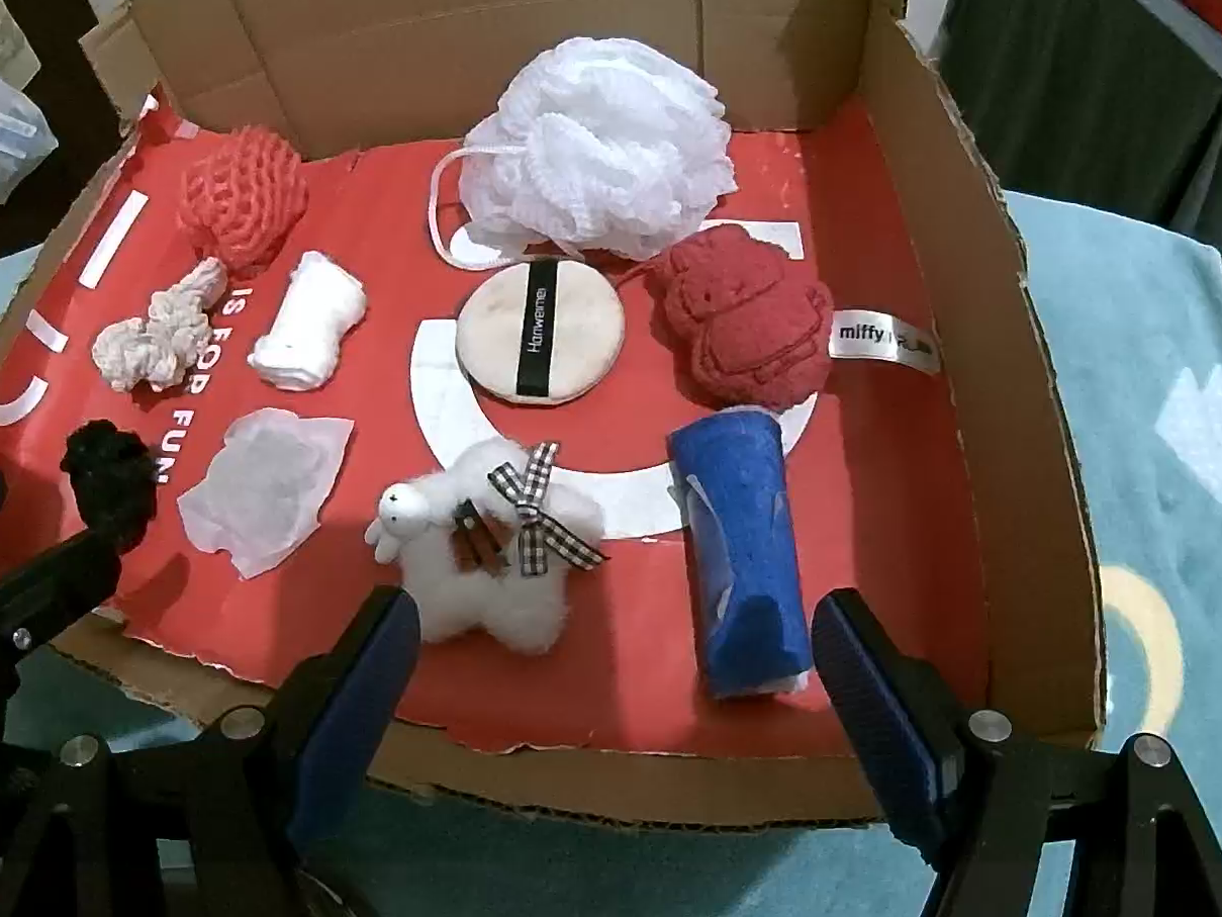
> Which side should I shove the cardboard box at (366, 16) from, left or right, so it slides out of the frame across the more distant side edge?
Left.
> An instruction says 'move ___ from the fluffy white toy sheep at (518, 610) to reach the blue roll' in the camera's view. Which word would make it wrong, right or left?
Left.
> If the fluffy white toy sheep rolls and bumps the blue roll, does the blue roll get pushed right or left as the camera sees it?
Right.
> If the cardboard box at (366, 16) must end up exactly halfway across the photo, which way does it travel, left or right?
Right.
